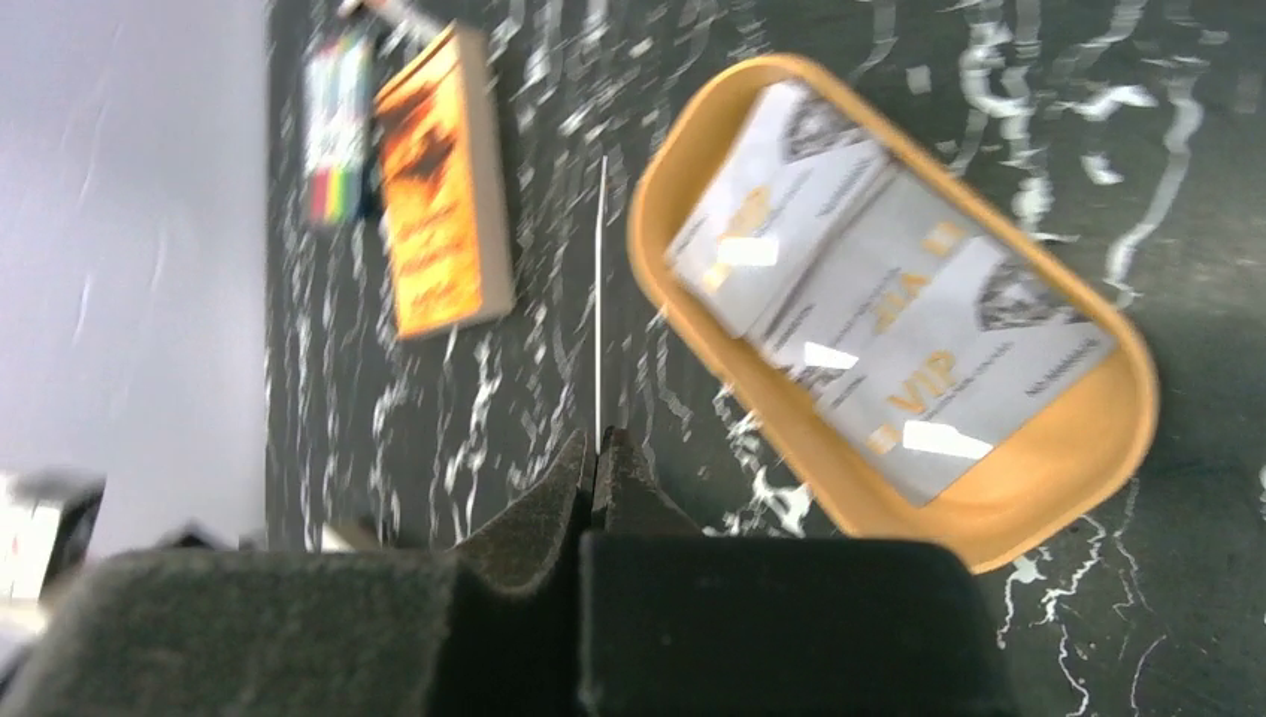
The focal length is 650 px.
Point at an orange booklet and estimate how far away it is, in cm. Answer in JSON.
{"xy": [433, 105], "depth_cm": 40.9}
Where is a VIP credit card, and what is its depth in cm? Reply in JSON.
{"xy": [983, 351], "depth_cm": 21.5}
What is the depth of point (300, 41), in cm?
58.7
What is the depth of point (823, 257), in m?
0.238
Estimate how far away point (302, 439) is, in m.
0.622
